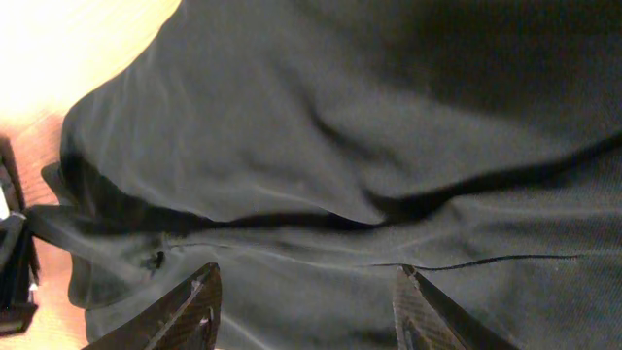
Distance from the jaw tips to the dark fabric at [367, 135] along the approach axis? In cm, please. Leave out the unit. 10.2
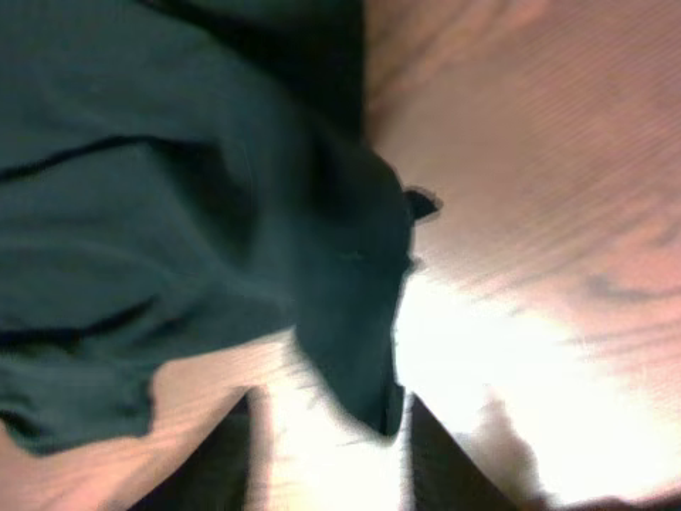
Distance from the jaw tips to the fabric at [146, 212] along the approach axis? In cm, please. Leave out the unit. 27.4
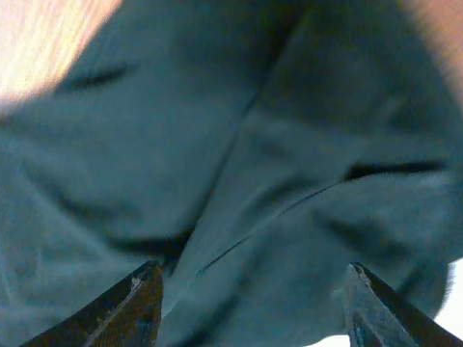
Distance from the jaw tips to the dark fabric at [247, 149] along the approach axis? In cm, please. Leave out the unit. 10.5
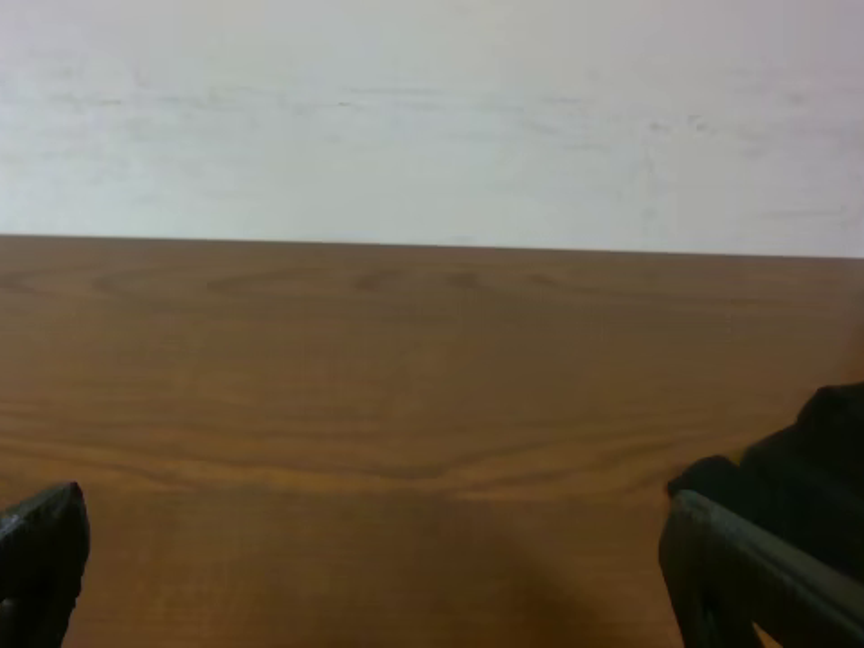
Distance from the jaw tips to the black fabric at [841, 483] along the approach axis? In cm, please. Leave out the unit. 19.1
